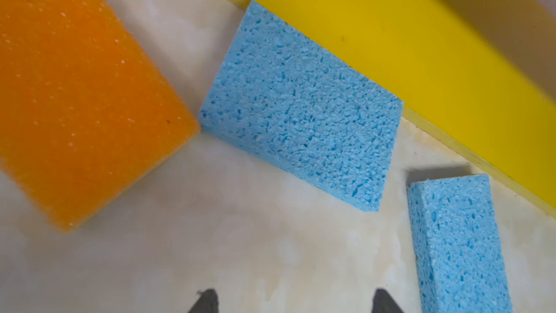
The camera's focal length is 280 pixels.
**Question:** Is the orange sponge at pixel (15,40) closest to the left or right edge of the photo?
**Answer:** Left

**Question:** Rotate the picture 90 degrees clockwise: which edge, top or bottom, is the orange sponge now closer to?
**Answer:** Top

